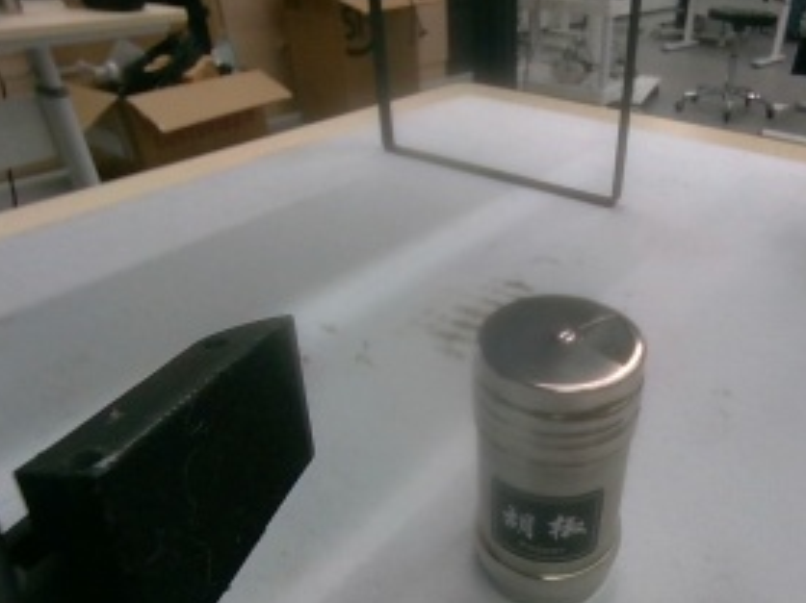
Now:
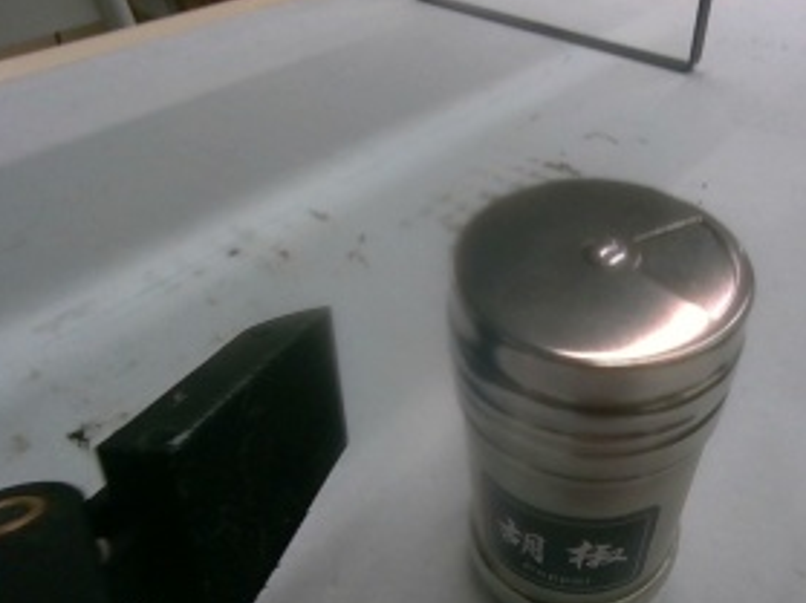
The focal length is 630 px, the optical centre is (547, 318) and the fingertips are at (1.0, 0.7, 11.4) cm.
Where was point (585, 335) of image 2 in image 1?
[554, 377]
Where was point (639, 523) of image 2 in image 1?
[592, 501]
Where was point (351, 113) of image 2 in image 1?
[342, 247]
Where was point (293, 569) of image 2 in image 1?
[345, 579]
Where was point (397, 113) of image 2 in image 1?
[381, 246]
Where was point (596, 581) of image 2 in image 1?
[567, 550]
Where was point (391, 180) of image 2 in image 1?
[383, 299]
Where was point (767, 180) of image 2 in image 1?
[676, 289]
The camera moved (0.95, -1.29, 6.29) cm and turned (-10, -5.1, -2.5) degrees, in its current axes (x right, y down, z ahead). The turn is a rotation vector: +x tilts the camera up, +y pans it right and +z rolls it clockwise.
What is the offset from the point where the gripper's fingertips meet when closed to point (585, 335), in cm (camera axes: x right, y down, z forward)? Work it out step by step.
Match in image 1: (554, 377)
Lens distortion: small
With the camera's turn undone = (554, 377) rotated by (10, 5.1, 2.5) degrees = (610, 268)
Parallax in y = 268 - 335 = -67 px
Pixels from centre = 268 - 318 = -50 px
Depth = (focal length * move down - pixels from centre * move ahead) / parallax = (630 * (-1.29) - (-50) * 6.29) / (-67) = (-812.7 - (-314.5)) / (-67) = -498.2 / (-67) = 7.4 cm
Right of the camera = (x - centre x) * depth / focal length = (585 - 547) * 7.4 / 630 = 0.4 cm
Down from the camera = (y - centre y) * depth / focal length = (335 - 318) * 7.4 / 630 = 0.2 cm
From the fingertips = (right, down, depth) - fingertips = (0.4, 0.2, 7.4) - (1.0, 0.7, 11.4) = (-0.6, -0.5, -4.0) cm
Is that point where the fingertips would close? maybe
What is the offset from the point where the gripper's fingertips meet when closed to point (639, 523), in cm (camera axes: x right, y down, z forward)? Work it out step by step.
Match in image 1: (592, 501)
Lens distortion: small
With the camera's turn undone = (592, 501) rotated by (10, 5.1, 2.5) degrees = (641, 390)
Parallax in y = 390 - 523 = -133 px
Pixels from centre = 390 - 318 = 72 px
Depth = (focal length * move down - pixels from centre * move ahead) / parallax = (630 * (-1.29) - 72 * 6.29) / (-133) = (-812.7 - 452.88) / (-133) = -1265.58 / (-133) = 9.5 cm
Right of the camera = (x - centre x) * depth / focal length = (639 - 547) * 9.5 / 630 = 1.4 cm
Down from the camera = (y - centre y) * depth / focal length = (523 - 318) * 9.5 / 630 = 3.1 cm
From the fingertips = (right, down, depth) - fingertips = (1.4, 3.1, 9.5) - (1.0, 0.7, 11.4) = (0.4, 2.4, -1.9) cm
Is that point where the fingertips would close? maybe
